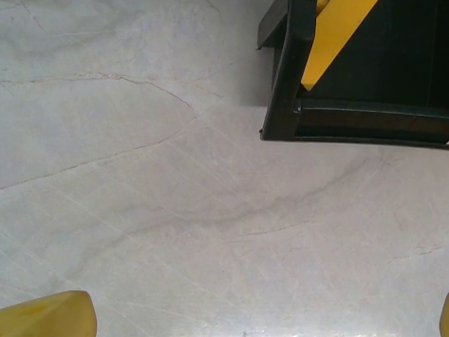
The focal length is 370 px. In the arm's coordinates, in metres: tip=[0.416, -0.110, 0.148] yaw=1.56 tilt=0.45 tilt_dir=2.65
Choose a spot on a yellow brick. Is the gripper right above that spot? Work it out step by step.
Yellow brick: at (335, 26)
Going straight down, the gripper lands at: (217, 220)
Error right in the picture ≈ 0.055 m
Error up in the picture ≈ 0.101 m
Picture right, in the arm's axes = (cos(yaw), sin(yaw)) = (cos(1.56), sin(1.56)) = (0.011, 1.000)
Picture up, in the arm's axes = (-sin(yaw), cos(yaw)) = (-1.000, 0.011)
Move = error right × picture right + error up × picture up = 0.055 × (0.011, 1.000) + 0.101 × (-1.000, 0.011) = (-0.100, 0.056) m
Goal = tip + move = (0.416, -0.110) + (-0.100, 0.056) = (0.316, -0.054) m
Length of the move = √((-0.100)² + 0.056²) = 0.115 m
Lined up (within 0.02 m)? 0.115 ≥ 0.02, so no
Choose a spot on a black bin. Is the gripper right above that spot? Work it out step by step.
Black bin: at (376, 123)
Going straight down, the gripper lands at: (217, 220)
Error right in the picture ≈ 0.076 m
Error up in the picture ≈ 0.054 m
Picture right, in the arm's axes = (cos(yaw), sin(yaw)) = (cos(1.56), sin(1.56)) = (0.011, 1.000)
Picture up, in the arm's axes = (-sin(yaw), cos(yaw)) = (-1.000, 0.011)
Move = error right × picture right + error up × picture up = 0.076 × (0.011, 1.000) + 0.054 × (-1.000, 0.011) = (-0.053, 0.077) m
Goal = tip + move = (0.416, -0.110) + (-0.053, 0.077) = (0.363, -0.033) m
Length of the move = √((-0.053)² + 0.077²) = 0.093 m
Lined up (within 0.02 m)? 0.093 ≥ 0.02, so no
